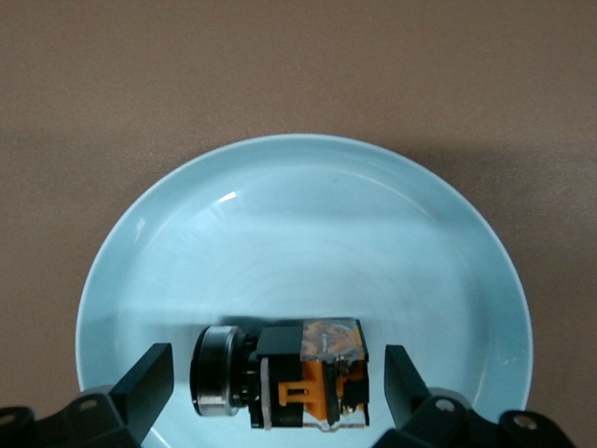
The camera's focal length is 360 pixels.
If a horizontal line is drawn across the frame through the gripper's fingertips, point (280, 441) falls below it.
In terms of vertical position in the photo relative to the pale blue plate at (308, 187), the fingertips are further down.
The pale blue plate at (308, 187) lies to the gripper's right.
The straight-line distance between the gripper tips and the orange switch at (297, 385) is 38 mm.
